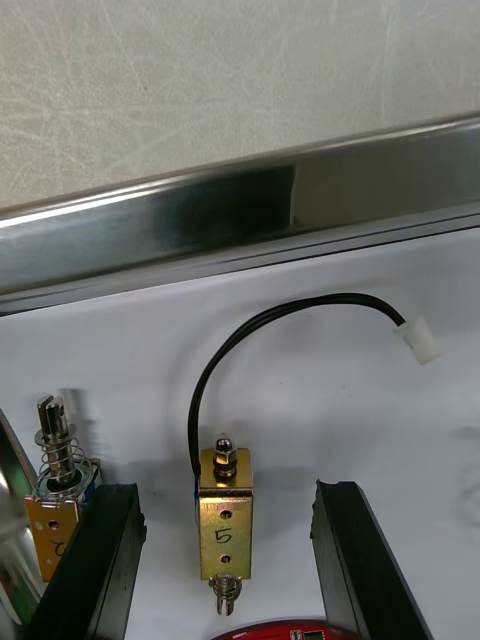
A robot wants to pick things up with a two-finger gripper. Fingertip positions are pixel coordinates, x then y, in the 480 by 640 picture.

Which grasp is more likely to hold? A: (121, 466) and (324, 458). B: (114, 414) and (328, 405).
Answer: A

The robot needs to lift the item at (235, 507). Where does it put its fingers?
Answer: [[161, 527], [287, 526]]

